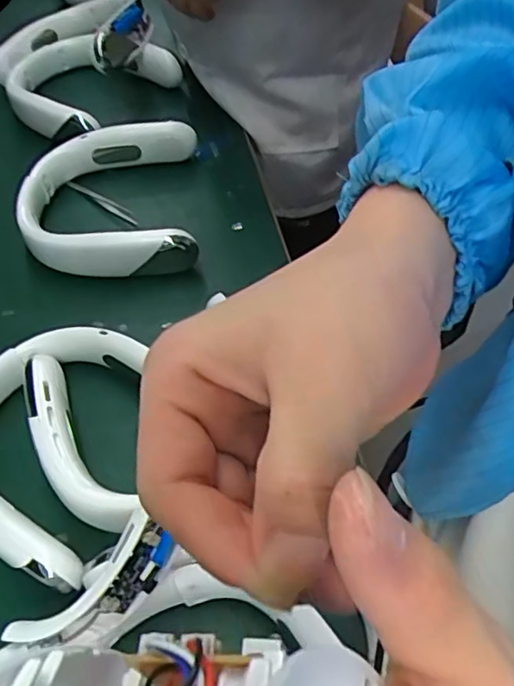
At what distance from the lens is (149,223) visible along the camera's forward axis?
0.69m

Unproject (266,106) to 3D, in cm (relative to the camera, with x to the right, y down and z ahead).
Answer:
(1.3, -30.2, 76.2)

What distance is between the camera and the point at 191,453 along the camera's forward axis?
0.500ft

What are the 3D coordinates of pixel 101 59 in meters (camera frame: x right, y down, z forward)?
(-0.186, -0.338, 0.714)

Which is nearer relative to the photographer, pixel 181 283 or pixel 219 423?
pixel 219 423

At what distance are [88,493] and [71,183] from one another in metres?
0.41

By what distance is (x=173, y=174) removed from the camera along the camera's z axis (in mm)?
732

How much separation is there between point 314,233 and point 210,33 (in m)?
0.35

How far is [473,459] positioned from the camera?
0.22 metres

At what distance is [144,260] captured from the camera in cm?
61.6

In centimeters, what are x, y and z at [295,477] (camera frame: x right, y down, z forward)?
(0.8, 2.9, 12.8)

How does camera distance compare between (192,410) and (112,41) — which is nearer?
(192,410)

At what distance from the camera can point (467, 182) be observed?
0.19m

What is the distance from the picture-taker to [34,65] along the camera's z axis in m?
0.79

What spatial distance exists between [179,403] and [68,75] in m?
0.78

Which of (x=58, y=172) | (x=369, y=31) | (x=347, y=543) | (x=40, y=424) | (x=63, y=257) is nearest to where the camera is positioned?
(x=347, y=543)

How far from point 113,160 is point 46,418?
1.175 ft

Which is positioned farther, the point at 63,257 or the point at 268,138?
the point at 268,138

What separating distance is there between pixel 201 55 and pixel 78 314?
352mm

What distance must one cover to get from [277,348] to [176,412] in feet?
0.10

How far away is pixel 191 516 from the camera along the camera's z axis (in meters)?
0.14

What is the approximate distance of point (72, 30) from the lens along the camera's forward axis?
84.4 centimetres

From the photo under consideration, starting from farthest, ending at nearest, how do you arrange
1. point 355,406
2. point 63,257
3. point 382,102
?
1. point 63,257
2. point 382,102
3. point 355,406
